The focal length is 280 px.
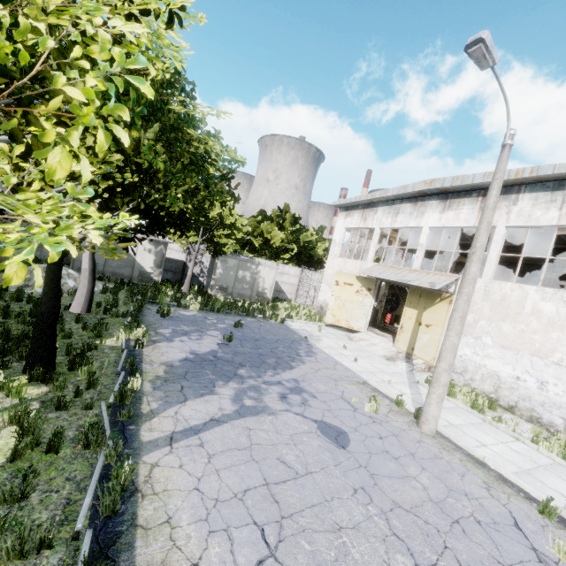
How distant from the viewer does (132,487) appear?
440 cm

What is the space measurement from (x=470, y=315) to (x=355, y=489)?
11.8m

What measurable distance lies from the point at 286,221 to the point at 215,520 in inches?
967

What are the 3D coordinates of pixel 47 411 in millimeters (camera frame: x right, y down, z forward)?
(-4665, 2547, 5602)

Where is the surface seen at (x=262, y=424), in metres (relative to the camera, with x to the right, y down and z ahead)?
(-0.51, 3.44, 6.90)

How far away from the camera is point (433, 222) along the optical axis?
16703mm

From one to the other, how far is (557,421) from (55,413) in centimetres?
1584

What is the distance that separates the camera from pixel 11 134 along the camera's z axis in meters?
2.11

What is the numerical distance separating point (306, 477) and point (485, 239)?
768 centimetres

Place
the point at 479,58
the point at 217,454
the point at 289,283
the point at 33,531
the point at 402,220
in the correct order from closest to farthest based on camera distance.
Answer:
the point at 33,531, the point at 217,454, the point at 479,58, the point at 402,220, the point at 289,283

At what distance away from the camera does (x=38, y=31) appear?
1.99m

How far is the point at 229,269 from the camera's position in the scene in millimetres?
22641

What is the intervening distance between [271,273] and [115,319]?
553 inches

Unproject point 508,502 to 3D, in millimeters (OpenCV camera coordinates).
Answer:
(4893, 4778, 6152)

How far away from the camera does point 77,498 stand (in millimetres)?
4039

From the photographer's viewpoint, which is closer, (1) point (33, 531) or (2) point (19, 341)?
(1) point (33, 531)

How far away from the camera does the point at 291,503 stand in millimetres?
4809

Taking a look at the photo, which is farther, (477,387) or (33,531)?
(477,387)

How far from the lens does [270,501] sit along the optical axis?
15.6 feet

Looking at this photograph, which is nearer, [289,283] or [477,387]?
[477,387]

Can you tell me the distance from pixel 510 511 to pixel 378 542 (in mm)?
3591

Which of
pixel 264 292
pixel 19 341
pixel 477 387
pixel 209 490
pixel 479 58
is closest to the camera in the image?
pixel 209 490

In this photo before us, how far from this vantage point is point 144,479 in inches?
181
